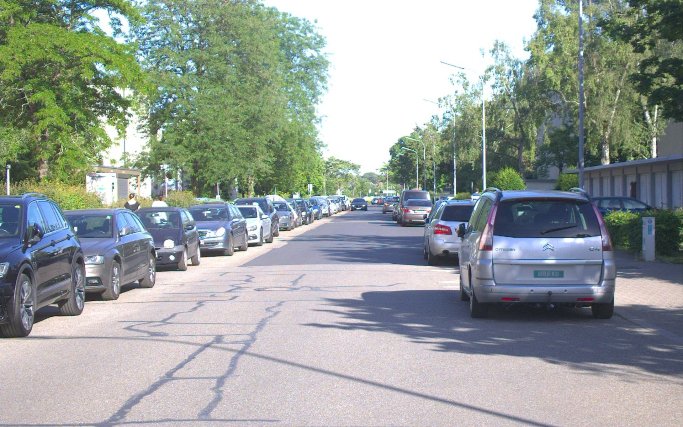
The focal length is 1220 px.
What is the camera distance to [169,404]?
885 cm

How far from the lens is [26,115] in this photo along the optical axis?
4488cm

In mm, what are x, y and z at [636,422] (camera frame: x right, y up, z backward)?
(2020, -1442, -8279)

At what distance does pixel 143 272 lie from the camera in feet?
66.6

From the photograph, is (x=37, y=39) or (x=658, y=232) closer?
(x=658, y=232)

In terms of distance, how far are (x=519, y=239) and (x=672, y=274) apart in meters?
8.87

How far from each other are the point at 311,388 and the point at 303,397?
19.3 inches

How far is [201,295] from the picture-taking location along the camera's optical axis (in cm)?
1934

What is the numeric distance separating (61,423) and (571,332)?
23.6ft

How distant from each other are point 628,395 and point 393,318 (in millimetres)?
6063

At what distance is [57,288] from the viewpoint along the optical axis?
576 inches

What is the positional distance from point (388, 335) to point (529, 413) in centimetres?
488

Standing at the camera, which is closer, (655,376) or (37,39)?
(655,376)

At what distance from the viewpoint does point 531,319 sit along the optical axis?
604 inches

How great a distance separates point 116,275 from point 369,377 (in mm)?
9047

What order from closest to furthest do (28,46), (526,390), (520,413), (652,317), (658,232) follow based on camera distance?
(520,413), (526,390), (652,317), (658,232), (28,46)

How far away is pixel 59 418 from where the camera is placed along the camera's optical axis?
837 centimetres

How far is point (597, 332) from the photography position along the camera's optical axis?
13824mm

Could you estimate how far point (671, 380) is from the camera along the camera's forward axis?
33.5 feet

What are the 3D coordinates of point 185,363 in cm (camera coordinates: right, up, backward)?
(-140, -140, -1113)

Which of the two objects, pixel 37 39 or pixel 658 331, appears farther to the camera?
pixel 37 39

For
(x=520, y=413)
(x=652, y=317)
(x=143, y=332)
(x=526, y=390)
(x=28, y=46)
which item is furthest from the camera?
(x=28, y=46)

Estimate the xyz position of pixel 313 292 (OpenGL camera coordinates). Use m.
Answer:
(-0.40, -1.33, -19.57)
